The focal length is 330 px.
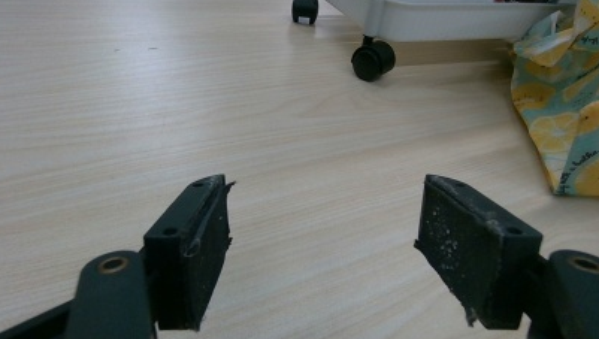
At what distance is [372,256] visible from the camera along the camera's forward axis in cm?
17.7

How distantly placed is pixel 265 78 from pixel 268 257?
0.636ft

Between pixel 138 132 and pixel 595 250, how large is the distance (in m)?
0.310

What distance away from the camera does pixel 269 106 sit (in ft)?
0.895

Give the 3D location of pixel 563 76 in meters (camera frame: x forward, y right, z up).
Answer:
(0.292, 0.239, 0.084)

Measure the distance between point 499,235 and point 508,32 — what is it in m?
0.369

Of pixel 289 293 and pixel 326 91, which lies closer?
pixel 289 293

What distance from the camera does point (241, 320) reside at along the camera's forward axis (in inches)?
5.58

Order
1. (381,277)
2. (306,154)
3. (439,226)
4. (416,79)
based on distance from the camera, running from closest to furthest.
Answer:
(439,226) → (381,277) → (306,154) → (416,79)

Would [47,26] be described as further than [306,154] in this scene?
Yes

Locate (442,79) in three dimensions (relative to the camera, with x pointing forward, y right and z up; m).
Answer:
(0.361, 0.160, 0.100)

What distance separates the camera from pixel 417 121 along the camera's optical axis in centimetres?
28.8

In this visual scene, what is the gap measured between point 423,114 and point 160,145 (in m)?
0.226

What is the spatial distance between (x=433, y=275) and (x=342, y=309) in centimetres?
5.6

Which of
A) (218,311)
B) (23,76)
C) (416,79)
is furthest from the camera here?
(416,79)

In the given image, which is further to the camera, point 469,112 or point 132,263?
point 469,112

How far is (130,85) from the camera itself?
26.7 centimetres

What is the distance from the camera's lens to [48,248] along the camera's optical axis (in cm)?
15.3

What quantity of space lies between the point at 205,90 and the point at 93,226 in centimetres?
15.1

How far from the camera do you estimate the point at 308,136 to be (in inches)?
9.83

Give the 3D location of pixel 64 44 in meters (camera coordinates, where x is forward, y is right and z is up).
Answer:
(0.306, -0.222, 0.119)

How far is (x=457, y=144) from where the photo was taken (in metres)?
0.272

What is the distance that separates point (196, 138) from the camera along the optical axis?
23.0 centimetres
